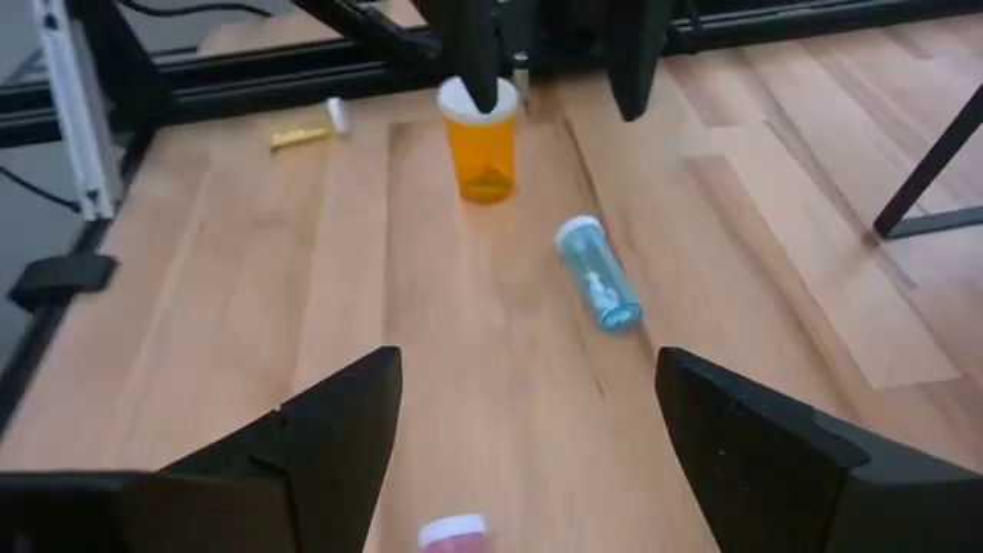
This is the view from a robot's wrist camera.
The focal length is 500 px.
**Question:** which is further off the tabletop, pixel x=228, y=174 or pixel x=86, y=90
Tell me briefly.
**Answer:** It's pixel x=86, y=90.

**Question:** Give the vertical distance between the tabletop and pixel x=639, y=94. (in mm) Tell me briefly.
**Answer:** It's 110 mm up.

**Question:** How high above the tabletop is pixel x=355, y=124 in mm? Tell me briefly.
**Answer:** It's 0 mm up.

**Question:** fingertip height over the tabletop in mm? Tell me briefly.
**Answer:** The tips are 129 mm up.

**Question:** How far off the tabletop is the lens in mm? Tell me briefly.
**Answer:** The camera is at 228 mm.

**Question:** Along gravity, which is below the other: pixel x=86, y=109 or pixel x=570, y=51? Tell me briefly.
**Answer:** It's pixel x=570, y=51.

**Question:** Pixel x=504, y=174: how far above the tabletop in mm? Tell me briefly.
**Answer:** Its height is 18 mm.

